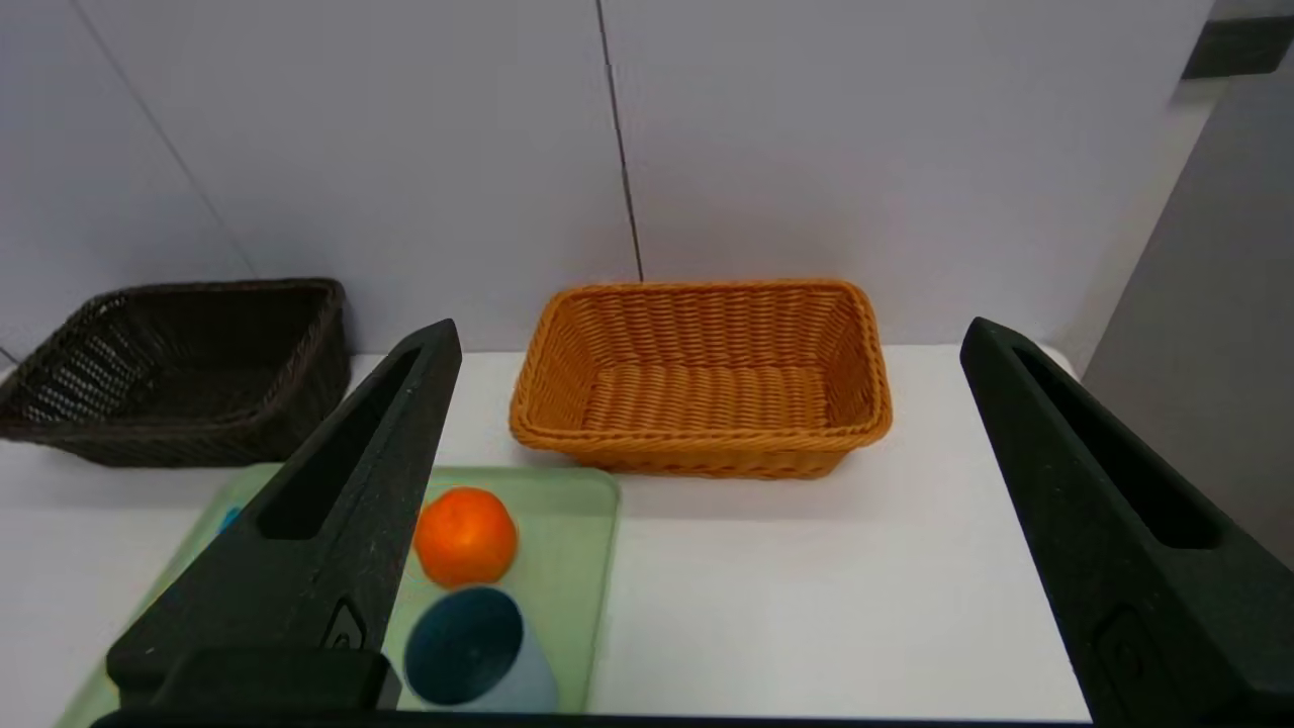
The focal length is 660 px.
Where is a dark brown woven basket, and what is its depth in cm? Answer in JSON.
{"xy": [190, 375], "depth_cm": 70.7}
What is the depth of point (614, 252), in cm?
60.5
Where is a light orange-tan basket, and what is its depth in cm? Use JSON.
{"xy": [712, 380], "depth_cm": 62.4}
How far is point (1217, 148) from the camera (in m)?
0.534
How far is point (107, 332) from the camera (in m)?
0.687
